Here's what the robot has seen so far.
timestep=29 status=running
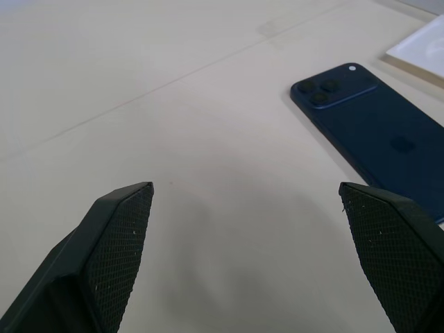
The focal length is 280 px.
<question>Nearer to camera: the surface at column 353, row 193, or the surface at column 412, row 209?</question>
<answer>The surface at column 412, row 209 is closest.</answer>
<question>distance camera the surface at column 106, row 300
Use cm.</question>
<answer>It's about 6.4 cm away.</answer>
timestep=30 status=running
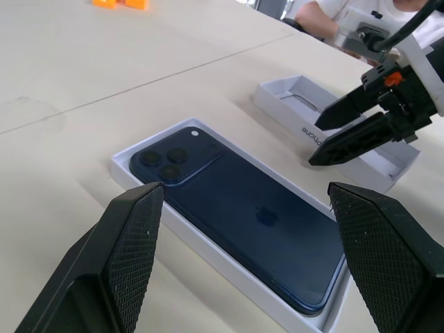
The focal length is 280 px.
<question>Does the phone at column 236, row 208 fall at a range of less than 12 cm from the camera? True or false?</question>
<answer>false</answer>
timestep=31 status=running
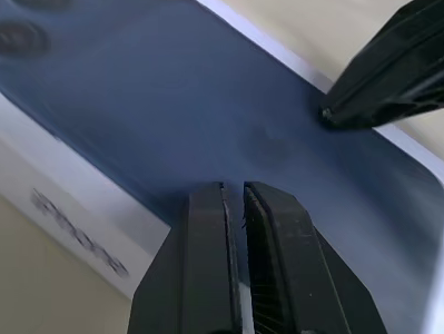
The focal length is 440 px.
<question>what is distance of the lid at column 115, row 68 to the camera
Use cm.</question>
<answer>It's roughly 11.8 cm from the lens.</answer>
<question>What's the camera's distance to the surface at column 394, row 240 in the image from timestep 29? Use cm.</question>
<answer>Depth: 7.1 cm.</answer>
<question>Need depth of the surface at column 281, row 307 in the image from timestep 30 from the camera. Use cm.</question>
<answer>14.9 cm from the camera.</answer>
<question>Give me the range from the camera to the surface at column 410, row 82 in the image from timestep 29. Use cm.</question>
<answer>Depth: 23.8 cm.</answer>
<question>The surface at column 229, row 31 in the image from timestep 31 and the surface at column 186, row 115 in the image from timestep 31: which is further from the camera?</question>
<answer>The surface at column 229, row 31 in the image from timestep 31 is farther.</answer>
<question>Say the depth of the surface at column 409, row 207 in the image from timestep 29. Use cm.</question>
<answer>The surface at column 409, row 207 in the image from timestep 29 sits about 7.2 cm away.</answer>
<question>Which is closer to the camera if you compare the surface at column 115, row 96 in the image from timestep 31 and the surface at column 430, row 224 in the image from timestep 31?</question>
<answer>the surface at column 115, row 96 in the image from timestep 31</answer>
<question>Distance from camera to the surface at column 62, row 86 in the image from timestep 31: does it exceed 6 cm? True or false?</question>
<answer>true</answer>
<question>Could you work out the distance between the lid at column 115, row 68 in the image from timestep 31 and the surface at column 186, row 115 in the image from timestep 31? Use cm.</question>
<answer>Somewhere around 2.3 cm.</answer>
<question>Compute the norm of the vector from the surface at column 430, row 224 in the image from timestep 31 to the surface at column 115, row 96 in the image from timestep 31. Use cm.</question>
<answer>roughly 9.7 cm</answer>
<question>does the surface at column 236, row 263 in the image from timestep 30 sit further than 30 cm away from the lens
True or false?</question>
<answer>false</answer>
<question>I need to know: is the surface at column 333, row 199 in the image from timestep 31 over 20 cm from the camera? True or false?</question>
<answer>false</answer>
